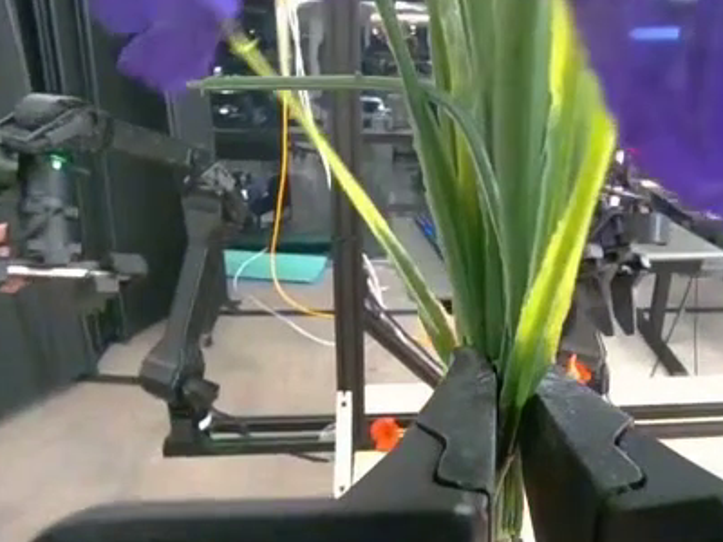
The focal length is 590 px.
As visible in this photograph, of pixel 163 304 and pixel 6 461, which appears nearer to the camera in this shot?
pixel 6 461

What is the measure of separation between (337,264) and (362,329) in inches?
4.06

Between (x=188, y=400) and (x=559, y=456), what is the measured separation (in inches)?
34.63

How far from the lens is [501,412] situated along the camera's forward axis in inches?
3.43

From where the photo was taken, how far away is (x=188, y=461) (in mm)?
2097

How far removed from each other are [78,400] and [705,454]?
2.261 metres

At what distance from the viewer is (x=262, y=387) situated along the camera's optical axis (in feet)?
8.346

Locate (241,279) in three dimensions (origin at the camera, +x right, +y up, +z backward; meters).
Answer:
(-0.693, -0.048, -3.647)

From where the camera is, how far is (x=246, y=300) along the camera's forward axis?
338.1 cm

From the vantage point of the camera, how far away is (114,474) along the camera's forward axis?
203.5cm

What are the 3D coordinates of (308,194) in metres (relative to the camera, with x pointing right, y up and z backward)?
(-0.312, 0.478, -3.741)

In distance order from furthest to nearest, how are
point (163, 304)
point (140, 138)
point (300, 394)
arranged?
point (163, 304) → point (300, 394) → point (140, 138)

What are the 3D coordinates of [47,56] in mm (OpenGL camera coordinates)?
(-1157, 804, -2394)

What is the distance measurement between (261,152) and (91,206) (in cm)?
111.3

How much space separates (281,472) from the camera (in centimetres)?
203.9

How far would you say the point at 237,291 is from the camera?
348.8 centimetres

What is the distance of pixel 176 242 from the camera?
122.86 inches

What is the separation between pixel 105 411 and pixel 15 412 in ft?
1.002

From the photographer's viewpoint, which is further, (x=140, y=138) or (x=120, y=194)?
(x=120, y=194)

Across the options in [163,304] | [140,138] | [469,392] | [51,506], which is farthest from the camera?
[163,304]

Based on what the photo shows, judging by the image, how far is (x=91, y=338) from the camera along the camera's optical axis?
2.721 metres

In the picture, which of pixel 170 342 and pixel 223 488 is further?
pixel 223 488

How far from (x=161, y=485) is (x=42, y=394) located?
0.820 metres
